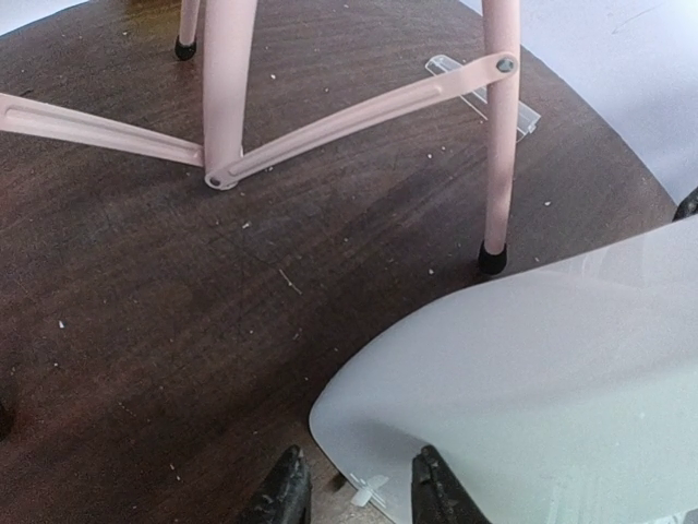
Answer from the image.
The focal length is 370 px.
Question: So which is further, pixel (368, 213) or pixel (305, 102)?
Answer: pixel (305, 102)

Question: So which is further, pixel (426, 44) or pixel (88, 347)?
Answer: pixel (426, 44)

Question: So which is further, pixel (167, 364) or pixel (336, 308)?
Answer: pixel (336, 308)

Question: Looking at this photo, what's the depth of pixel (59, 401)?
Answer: 132 millimeters

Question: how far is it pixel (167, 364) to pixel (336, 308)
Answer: 95 millimeters

